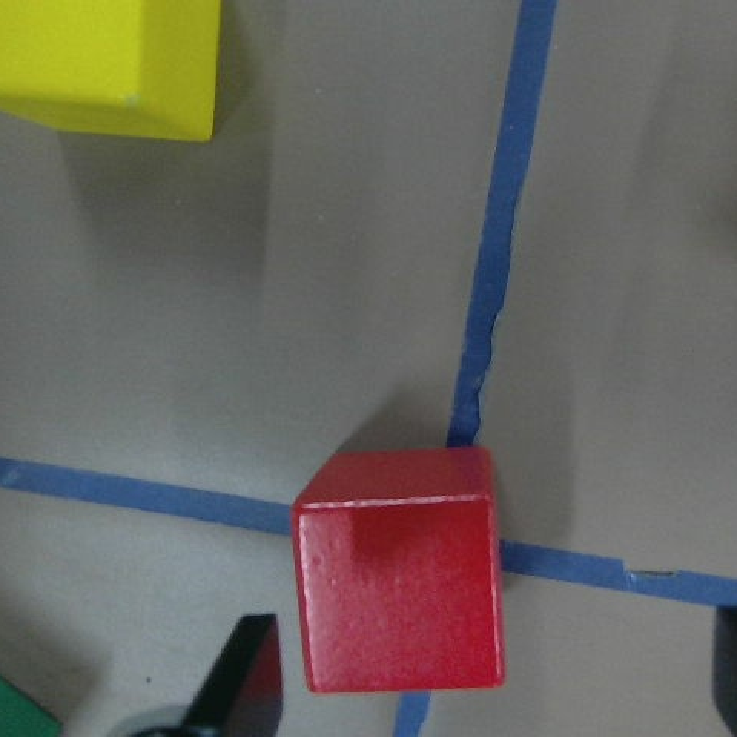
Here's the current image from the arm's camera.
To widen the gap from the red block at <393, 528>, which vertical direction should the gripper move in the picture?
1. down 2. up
1
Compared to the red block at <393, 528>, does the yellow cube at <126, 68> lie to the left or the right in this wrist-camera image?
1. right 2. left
2
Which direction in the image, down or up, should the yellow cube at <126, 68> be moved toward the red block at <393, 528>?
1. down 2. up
1
